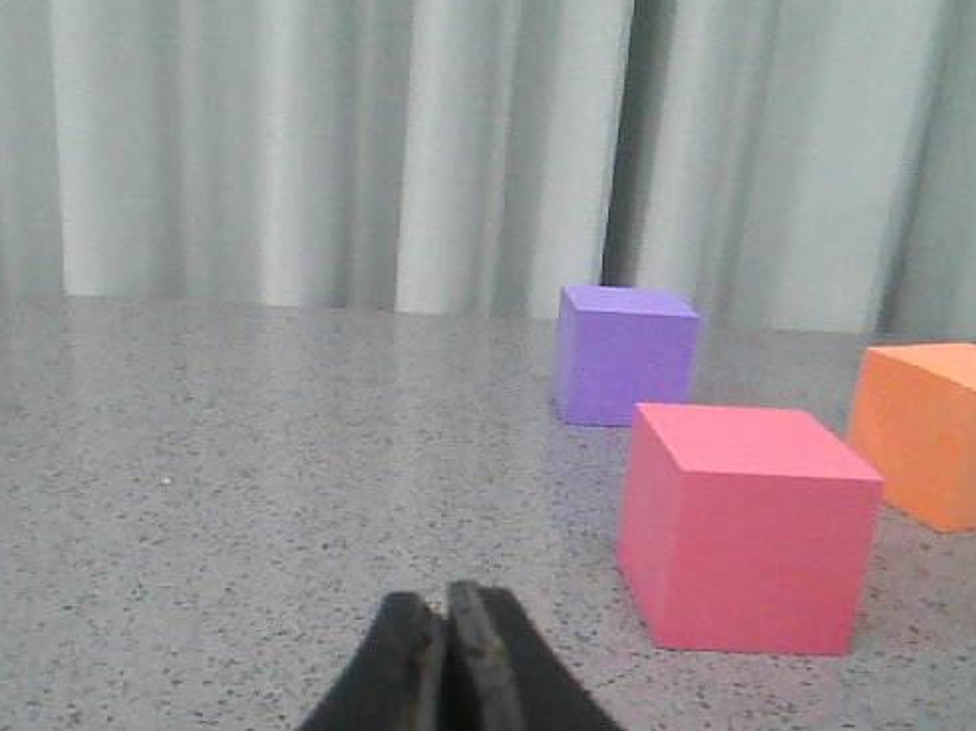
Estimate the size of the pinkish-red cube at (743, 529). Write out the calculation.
Physical span: about 8.2 cm
Endpoints: (621, 519), (871, 540)
Apparent span = sqrt((871 - 621)^2 + (540 - 519)^2) = 251 px
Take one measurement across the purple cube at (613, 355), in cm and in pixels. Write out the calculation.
Physical span: about 7.1 cm
Endpoints: (554, 353), (693, 360)
Apparent span = sqrt((693 - 554)^2 + (360 - 353)^2) = 139 px
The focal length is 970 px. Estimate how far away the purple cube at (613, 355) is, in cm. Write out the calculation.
Depth = focal length * physical span / apparent span = 970 * 7.1 / 139 = 49.5 cm
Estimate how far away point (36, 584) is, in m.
0.317
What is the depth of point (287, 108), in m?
0.654
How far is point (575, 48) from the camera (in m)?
0.656
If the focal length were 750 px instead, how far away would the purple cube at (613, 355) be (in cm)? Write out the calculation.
Depth = focal length * physical span / apparent span = 750 * 7.1 / 139 = 38.3 cm
